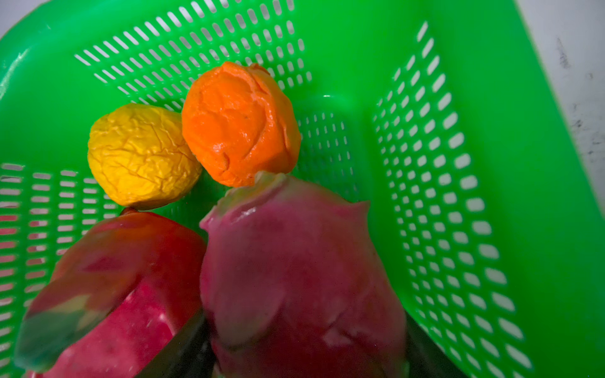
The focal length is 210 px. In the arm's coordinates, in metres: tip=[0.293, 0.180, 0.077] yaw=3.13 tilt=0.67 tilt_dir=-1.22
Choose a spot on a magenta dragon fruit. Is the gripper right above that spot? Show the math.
Magenta dragon fruit: pixel (301, 303)
Spot straight below the gripper: (299, 306)
Gap right in the image ≈ 0.011 m
Gap up in the image ≈ 0.014 m
Image right, in the arm's axes = (cos(yaw), sin(yaw)) = (cos(3.13), sin(3.13)) = (-1.000, 0.012)
Image up, in the arm's axes = (-sin(yaw), cos(yaw)) = (-0.012, -1.000)
Move = gap right · image right + gap up · image up = 0.011 · (-1.000, 0.012) + 0.014 · (-0.012, -1.000) = (-0.011, -0.014) m
New position = tip + move = (0.293, 0.180) + (-0.011, -0.014) = (0.282, 0.166) m
Length of the move = √((-0.011)² + (-0.014)²) = 0.018 m
Lined up (within 0.02 m)? 0.018 < 0.02, so yes
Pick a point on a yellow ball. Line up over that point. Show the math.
Yellow ball: pixel (146, 168)
Spot straight below the gripper: (299, 306)
Gap right in the image ≈ -0.098 m
Gap up in the image ≈ 0.066 m
Image right, in the arm's axes = (cos(yaw), sin(yaw)) = (cos(3.13), sin(3.13)) = (-1.000, 0.012)
Image up, in the arm's axes = (-sin(yaw), cos(yaw)) = (-0.012, -1.000)
Move = gap right · image right + gap up · image up = -0.098 · (-1.000, 0.012) + 0.066 · (-0.012, -1.000) = (0.097, -0.067) m
New position = tip + move = (0.293, 0.180) + (0.097, -0.067) = (0.390, 0.113) m
Length of the move = √(0.097² + (-0.067)²) = 0.118 m
Lined up already (within 0.02 m)? 0.118 ≥ 0.02, so no
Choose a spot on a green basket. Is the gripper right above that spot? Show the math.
Green basket: pixel (433, 130)
Spot straight below the gripper: (299, 306)
Gap right in the image ≈ 0.059 m
Gap up in the image ≈ 0.070 m
Image right, in the arm's axes = (cos(yaw), sin(yaw)) = (cos(3.13), sin(3.13)) = (-1.000, 0.012)
Image up, in the arm's axes = (-sin(yaw), cos(yaw)) = (-0.012, -1.000)
Move = gap right · image right + gap up · image up = 0.059 · (-1.000, 0.012) + 0.070 · (-0.012, -1.000) = (-0.060, -0.069) m
New position = tip + move = (0.293, 0.180) + (-0.060, -0.069) = (0.233, 0.111) m
Length of the move = √((-0.060)² + (-0.069)²) = 0.091 m
Lined up (within 0.02 m)? 0.091 ≥ 0.02, so no
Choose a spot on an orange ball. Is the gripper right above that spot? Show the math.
Orange ball: pixel (240, 126)
Spot straight below the gripper: (299, 306)
Gap right in the image ≈ -0.030 m
Gap up in the image ≈ 0.082 m
Image right, in the arm's axes = (cos(yaw), sin(yaw)) = (cos(3.13), sin(3.13)) = (-1.000, 0.012)
Image up, in the arm's axes = (-sin(yaw), cos(yaw)) = (-0.012, -1.000)
Move = gap right · image right + gap up · image up = -0.030 · (-1.000, 0.012) + 0.082 · (-0.012, -1.000) = (0.029, -0.082) m
New position = tip + move = (0.293, 0.180) + (0.029, -0.082) = (0.322, 0.098) m
Length of the move = √(0.029² + (-0.082)²) = 0.087 m
Lined up (within 0.02 m)? 0.087 ≥ 0.02, so no
